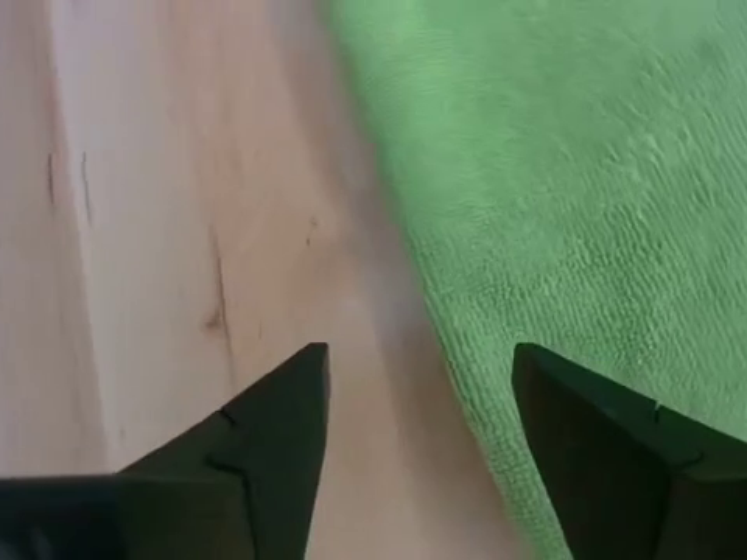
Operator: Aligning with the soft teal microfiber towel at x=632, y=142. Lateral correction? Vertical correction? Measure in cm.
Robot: 5.8 cm to the right, 4.2 cm up
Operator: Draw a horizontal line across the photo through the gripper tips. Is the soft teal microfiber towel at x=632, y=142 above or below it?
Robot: above
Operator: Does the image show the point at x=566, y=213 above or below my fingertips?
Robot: above
